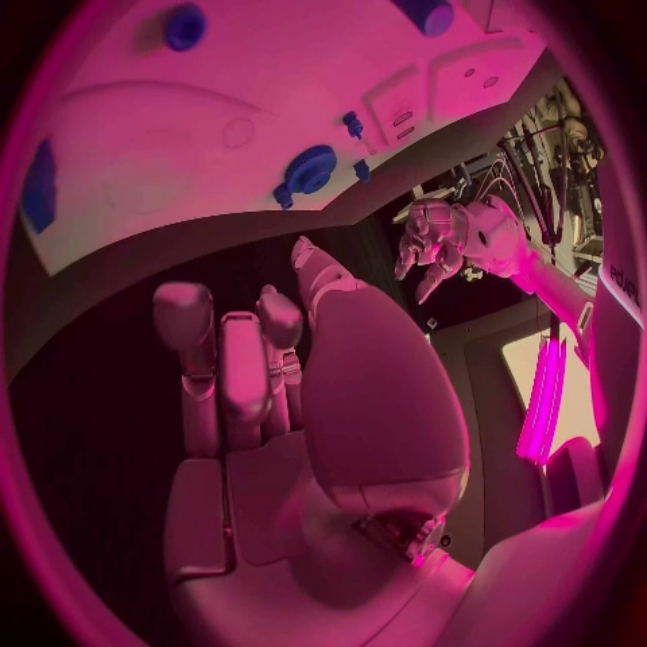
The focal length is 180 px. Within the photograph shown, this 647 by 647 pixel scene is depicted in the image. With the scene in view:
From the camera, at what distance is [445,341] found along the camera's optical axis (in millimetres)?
2627

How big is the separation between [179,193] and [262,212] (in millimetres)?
145

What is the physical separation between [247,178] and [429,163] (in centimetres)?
44.1

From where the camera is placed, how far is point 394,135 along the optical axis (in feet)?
0.54

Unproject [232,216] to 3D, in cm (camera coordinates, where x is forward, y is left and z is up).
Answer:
(20.0, 11.0, 10.8)

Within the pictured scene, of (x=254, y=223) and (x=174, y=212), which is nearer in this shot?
(x=174, y=212)

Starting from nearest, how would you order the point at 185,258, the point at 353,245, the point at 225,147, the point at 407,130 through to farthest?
1. the point at 225,147
2. the point at 407,130
3. the point at 185,258
4. the point at 353,245

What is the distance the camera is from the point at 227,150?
9.9 cm

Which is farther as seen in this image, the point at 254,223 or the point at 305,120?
the point at 254,223

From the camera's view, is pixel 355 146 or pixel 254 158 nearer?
pixel 254 158

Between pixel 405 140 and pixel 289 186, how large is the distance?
0.17 m

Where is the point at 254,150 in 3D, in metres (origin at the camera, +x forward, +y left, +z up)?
(0.115, 0.052, 0.111)

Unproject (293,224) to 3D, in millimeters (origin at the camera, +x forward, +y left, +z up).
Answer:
(365, 56, 169)

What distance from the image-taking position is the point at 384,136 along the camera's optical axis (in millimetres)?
168

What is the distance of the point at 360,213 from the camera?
58.0cm

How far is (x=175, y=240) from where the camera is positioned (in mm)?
163

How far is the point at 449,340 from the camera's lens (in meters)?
2.56

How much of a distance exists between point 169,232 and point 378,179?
376 mm

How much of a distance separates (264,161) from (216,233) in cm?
12.3

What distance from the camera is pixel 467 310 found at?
2.52 metres

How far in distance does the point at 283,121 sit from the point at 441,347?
10.678ft

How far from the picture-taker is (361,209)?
0.54 m

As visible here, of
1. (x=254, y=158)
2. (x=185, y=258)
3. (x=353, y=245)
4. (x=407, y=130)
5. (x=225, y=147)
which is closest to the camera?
(x=225, y=147)
